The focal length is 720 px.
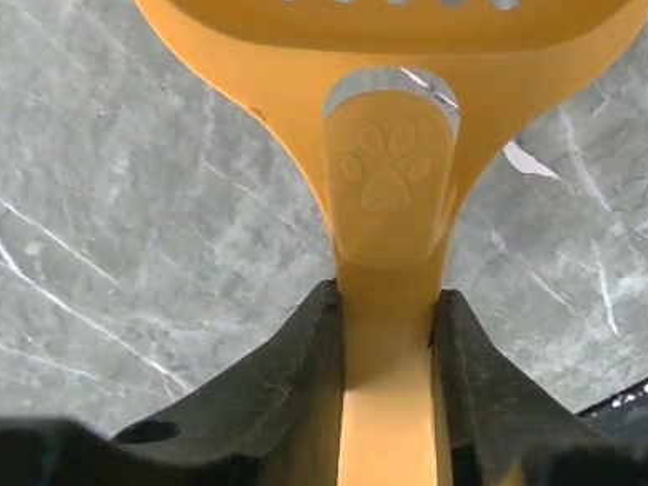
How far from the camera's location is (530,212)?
0.220 meters

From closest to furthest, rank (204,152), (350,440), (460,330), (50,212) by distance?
1. (460,330)
2. (350,440)
3. (204,152)
4. (50,212)

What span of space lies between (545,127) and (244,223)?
0.104m

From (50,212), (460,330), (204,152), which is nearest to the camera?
(460,330)

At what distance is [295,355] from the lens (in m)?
0.105

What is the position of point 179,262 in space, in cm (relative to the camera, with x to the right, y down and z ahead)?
(-5.0, 0.7, 26.5)

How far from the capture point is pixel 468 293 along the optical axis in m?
0.253

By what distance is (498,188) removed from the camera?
216 millimetres

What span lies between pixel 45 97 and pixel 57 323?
0.116m

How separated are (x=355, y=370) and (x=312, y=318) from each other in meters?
0.025

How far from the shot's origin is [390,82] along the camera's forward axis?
0.119 meters

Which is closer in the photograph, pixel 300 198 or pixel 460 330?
pixel 460 330

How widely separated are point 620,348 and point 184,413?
220 millimetres

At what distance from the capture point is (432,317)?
13.5 centimetres

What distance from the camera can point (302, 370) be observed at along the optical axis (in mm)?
100

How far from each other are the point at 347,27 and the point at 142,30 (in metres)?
0.090

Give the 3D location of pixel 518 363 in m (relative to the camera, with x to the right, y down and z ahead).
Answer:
(0.078, 0.048, 0.279)

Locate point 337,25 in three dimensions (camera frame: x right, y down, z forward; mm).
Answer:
(3, -38, 126)

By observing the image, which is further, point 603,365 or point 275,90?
point 603,365

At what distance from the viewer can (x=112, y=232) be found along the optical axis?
0.849 ft

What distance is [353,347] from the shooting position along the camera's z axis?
139 millimetres

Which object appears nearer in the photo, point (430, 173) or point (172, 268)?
point (430, 173)

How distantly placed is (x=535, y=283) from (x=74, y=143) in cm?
15.6
